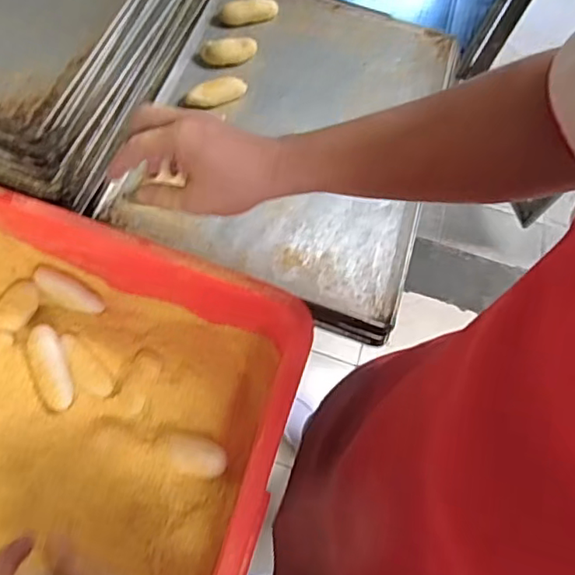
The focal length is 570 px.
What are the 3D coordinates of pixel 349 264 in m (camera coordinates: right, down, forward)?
(0.062, -0.025, 0.622)

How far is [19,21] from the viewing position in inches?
19.80

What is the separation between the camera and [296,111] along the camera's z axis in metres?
0.71

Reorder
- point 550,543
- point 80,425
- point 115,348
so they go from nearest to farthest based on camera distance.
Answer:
point 550,543 < point 80,425 < point 115,348

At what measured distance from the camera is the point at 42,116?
45.3 centimetres

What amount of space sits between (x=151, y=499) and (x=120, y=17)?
437 mm

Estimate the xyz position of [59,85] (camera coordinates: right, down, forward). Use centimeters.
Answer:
(-20.3, -17.9, 47.1)

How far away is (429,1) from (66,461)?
2249 mm

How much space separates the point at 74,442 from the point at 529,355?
0.37 meters

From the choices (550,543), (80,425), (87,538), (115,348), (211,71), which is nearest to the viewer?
(550,543)

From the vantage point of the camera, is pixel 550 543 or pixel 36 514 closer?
pixel 550 543

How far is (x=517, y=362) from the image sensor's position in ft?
0.87

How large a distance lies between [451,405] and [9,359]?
0.38 m

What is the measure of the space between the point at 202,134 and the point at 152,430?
262 mm

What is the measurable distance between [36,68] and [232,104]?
261 mm

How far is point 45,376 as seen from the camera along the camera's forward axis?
1.628ft

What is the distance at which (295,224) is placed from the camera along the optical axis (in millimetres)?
627

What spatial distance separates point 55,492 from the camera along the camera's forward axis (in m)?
0.44

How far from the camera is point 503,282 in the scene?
1770 mm

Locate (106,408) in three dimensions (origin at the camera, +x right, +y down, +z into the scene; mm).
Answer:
(-168, 110, 503)

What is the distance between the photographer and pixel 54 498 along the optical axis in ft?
1.44

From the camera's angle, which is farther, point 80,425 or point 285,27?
point 285,27

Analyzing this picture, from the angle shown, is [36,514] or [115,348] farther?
[115,348]
